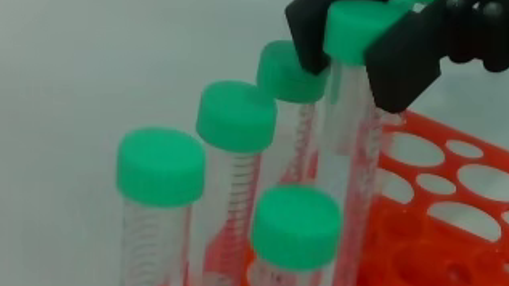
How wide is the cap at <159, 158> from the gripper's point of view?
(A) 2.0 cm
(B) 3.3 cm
(A) 2.0 cm
